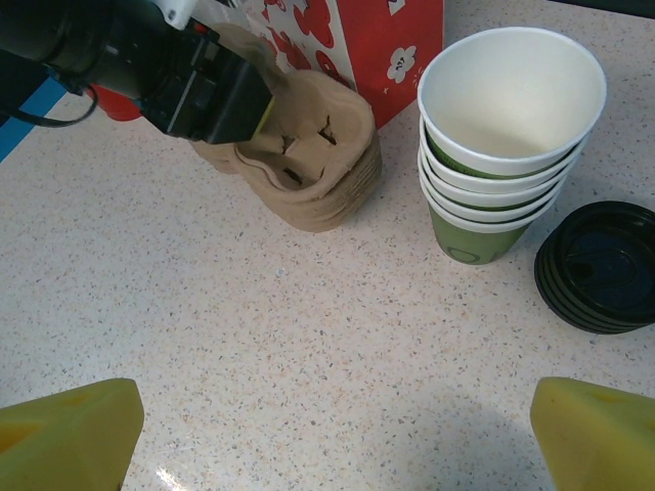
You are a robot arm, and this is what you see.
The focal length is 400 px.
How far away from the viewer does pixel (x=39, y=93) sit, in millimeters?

~605 millimeters

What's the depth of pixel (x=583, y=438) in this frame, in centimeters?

~8 centimeters

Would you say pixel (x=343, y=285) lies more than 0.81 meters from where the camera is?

nope

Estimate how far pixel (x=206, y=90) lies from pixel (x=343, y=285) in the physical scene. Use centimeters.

~20 centimeters

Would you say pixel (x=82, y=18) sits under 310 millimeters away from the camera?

yep

